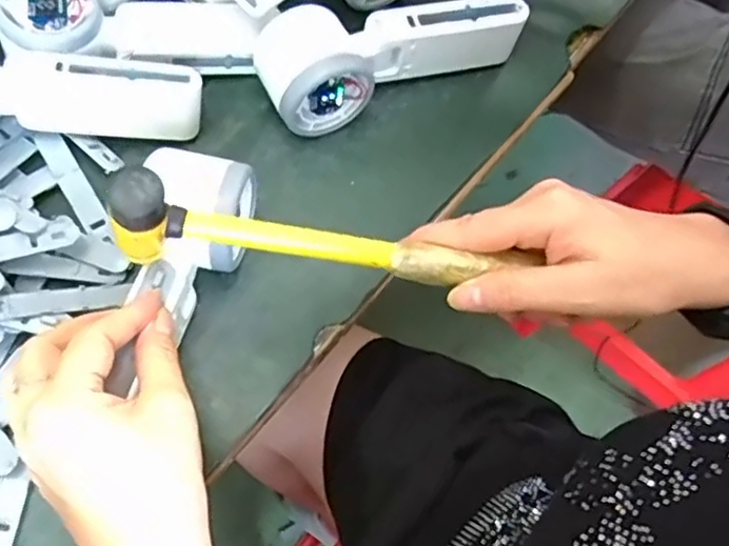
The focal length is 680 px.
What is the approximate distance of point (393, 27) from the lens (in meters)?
0.412

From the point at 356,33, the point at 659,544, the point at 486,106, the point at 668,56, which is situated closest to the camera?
the point at 659,544

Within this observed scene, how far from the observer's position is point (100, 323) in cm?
28.4

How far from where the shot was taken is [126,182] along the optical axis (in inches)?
10.52

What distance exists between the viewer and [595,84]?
615mm

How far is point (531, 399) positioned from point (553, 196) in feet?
0.908

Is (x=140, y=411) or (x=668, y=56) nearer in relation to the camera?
(x=140, y=411)

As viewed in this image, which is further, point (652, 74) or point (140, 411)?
point (652, 74)

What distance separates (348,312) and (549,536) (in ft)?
0.551

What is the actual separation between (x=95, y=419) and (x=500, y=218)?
0.627 ft

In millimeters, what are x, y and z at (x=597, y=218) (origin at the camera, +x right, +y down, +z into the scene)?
(102, -24, 303)

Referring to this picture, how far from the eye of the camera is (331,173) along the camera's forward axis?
42.3cm

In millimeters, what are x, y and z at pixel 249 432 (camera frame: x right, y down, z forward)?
(-61, 84, 349)

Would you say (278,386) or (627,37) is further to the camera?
(627,37)

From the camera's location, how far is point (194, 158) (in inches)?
14.10

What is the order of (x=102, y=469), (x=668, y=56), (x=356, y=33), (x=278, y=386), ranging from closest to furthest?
(x=102, y=469)
(x=278, y=386)
(x=356, y=33)
(x=668, y=56)

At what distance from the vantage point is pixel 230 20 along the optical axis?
0.428 metres

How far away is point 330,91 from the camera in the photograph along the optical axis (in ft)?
1.294

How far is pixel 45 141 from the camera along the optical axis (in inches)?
15.49

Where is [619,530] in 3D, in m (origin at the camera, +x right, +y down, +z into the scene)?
(0.085, 0.086, 0.228)

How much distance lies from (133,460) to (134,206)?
9.9 cm

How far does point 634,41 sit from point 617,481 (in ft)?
1.546

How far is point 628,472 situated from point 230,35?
33.9 cm
